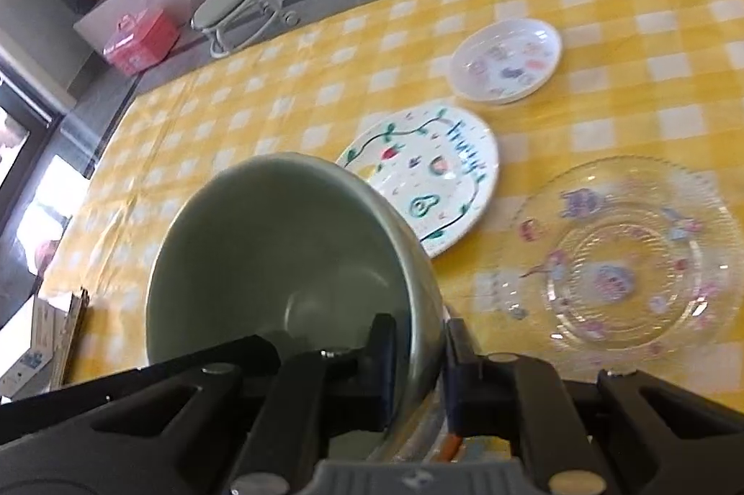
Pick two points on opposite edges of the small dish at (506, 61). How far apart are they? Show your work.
Physical size: about 9.9 cm
Opposite edges: (450, 84), (560, 39)
Apparent size = sqrt((560 - 450)^2 + (84 - 39)^2) = 119 px
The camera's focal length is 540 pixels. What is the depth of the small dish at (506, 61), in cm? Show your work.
Depth = focal length * physical size / apparent size = 540 * 9.9 / 119 = 44.9 cm
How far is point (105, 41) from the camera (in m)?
2.22
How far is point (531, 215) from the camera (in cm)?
34.8
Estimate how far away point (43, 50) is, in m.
2.17
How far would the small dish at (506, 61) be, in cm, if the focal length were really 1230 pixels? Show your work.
Depth = focal length * physical size / apparent size = 1230 * 9.9 / 119 = 102.3 cm
